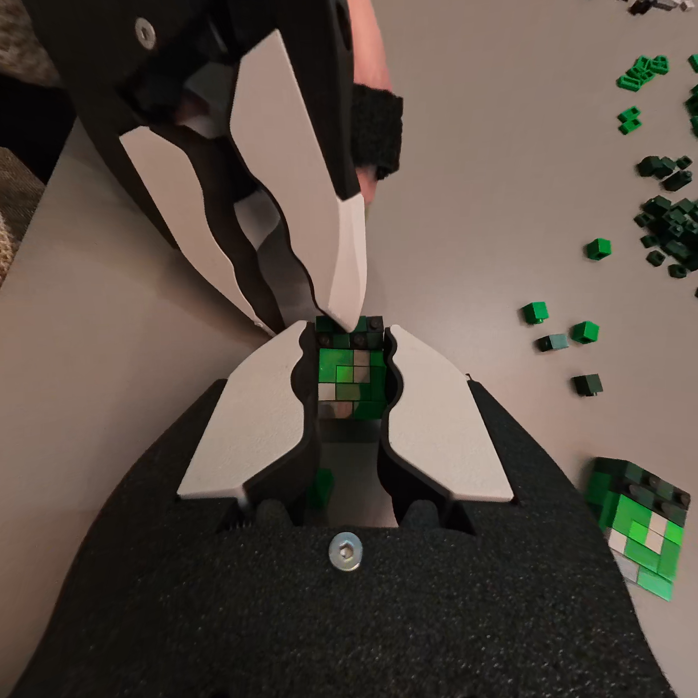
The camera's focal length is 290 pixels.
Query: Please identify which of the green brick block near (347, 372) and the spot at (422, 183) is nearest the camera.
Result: the green brick block near (347, 372)
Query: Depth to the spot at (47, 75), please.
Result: ~15.7 cm
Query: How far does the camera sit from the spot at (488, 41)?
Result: ~22.3 cm
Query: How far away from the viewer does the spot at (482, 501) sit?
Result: ~6.1 cm
